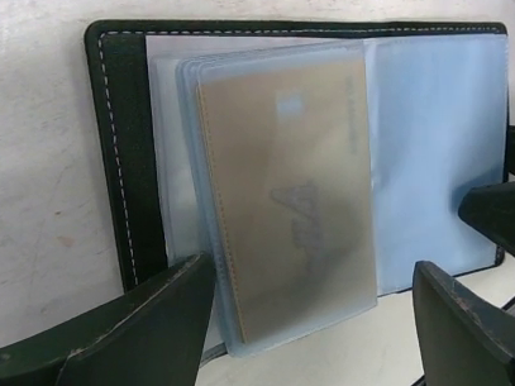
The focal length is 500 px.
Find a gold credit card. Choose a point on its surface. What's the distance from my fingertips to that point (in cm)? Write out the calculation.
Where the fingertips would meet: pixel (310, 269), depth ≈ 14.9 cm
Gold credit card: pixel (286, 136), depth ≈ 14.8 cm
Ahead = object depth - fingertip depth = 14.8 - 14.9 = -0.1 cm
Right of the fingertips ≈ -0.7 cm
Down from the fingertips ≈ -4.0 cm
Straight-line distance = √(ahead² + right² + down²) = √((-0.1)² + (-0.7)² + (-4.0)²) = 4.1 cm
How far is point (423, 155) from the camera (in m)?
0.187
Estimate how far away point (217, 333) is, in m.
0.160
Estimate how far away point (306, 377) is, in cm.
19.2
